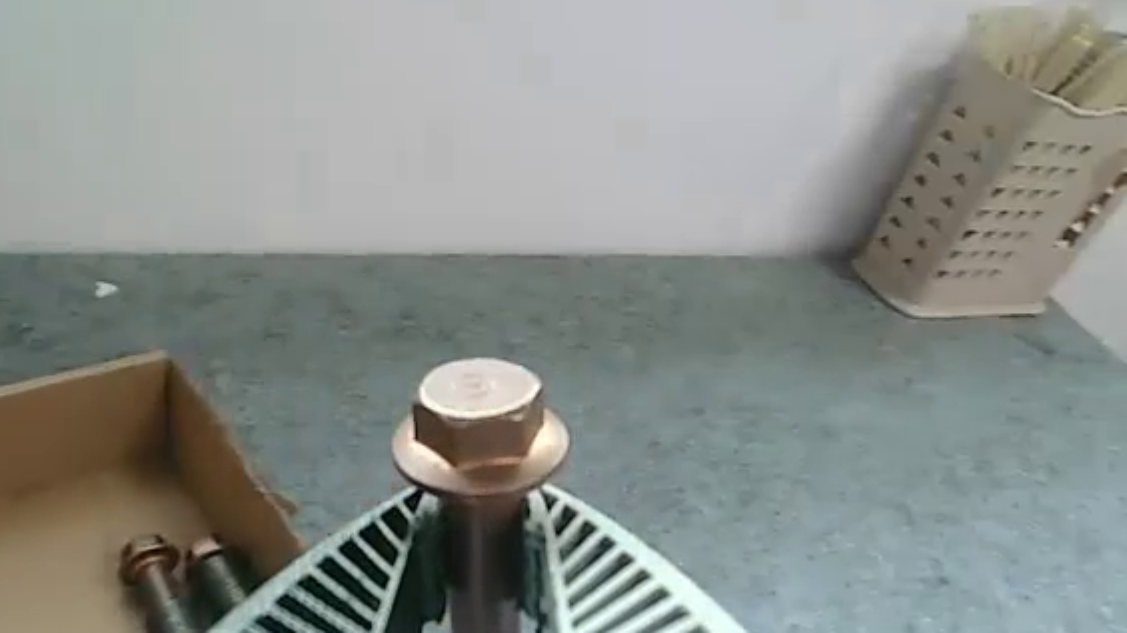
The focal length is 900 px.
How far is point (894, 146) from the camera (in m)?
0.619
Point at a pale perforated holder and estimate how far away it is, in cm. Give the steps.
Location: (1008, 164)
Opposite edges: (941, 316), (1058, 98)
Apparent size = √((1058 − 941)² + (316 − 98)²) = 247 px
Actual size ≈ 16.1 cm
Distance from the camera = focal length × actual size / apparent size = 900 × 16.1 / 247 = 58.7 cm
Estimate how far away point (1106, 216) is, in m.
0.634
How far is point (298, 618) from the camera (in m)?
0.105
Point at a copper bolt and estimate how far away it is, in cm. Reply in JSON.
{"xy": [482, 432], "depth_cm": 11.2}
